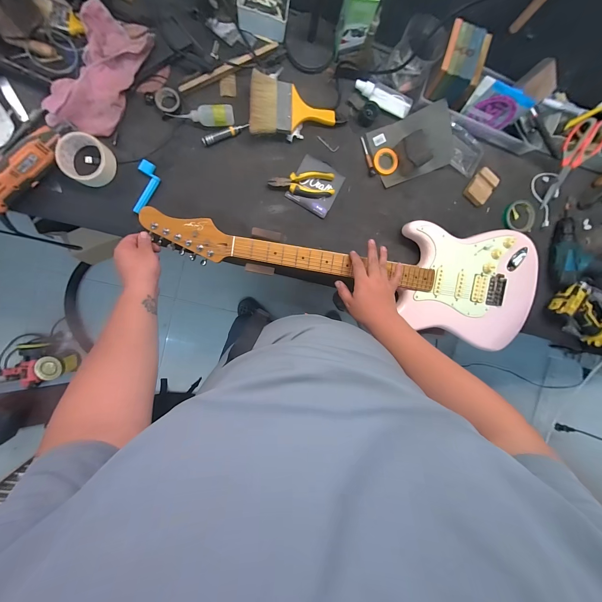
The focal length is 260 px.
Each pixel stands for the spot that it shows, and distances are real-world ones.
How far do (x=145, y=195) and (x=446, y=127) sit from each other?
0.72 meters

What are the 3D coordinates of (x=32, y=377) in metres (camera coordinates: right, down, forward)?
(-1.172, 0.334, 1.116)

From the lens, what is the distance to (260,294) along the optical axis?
136.0 centimetres

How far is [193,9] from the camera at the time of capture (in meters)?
0.55

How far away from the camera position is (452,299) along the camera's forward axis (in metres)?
0.64

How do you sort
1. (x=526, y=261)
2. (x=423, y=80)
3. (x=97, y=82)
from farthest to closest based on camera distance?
(x=526, y=261) > (x=423, y=80) > (x=97, y=82)

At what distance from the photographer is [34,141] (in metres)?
0.48

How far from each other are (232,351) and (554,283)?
0.90 metres

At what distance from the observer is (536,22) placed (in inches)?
19.89

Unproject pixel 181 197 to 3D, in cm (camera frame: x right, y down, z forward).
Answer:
(-26.5, -22.9, 57.0)

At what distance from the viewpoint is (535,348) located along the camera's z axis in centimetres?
107.0

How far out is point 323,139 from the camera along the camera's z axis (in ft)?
2.00

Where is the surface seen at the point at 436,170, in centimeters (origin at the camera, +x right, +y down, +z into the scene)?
(34.2, -32.9, 64.8)

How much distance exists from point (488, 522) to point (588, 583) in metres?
0.05

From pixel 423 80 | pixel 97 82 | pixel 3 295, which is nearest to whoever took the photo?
pixel 97 82

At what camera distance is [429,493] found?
0.556ft

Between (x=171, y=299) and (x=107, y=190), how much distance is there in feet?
2.66

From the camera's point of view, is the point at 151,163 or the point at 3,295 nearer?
the point at 151,163

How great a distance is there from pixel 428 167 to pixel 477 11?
0.29m

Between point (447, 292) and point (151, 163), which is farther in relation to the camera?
point (447, 292)

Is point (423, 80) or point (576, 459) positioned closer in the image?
point (423, 80)

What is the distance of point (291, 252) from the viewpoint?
556mm

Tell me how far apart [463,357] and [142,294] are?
1539 millimetres
